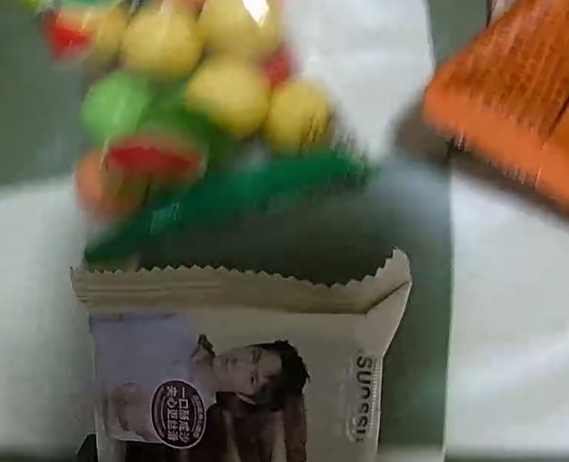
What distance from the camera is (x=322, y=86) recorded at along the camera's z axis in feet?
0.376

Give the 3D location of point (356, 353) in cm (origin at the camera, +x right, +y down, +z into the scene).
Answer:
(1.3, 2.1, 8.0)

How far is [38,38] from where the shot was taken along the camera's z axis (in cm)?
11.8

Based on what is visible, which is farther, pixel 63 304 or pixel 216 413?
pixel 63 304

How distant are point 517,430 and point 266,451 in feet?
0.227

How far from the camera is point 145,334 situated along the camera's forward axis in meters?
0.086

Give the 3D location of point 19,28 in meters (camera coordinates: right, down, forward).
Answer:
(-0.075, -0.066, 0.119)

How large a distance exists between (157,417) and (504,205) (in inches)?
3.68

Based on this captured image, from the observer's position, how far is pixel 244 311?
8.4 centimetres

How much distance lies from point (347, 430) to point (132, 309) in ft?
0.152

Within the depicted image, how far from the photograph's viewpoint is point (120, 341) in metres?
0.087

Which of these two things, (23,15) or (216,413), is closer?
(216,413)

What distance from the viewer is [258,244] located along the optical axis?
0.114 m

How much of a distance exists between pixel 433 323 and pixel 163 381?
65 millimetres

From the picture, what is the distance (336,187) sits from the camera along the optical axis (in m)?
0.113

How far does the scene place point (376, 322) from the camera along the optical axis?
8.2cm
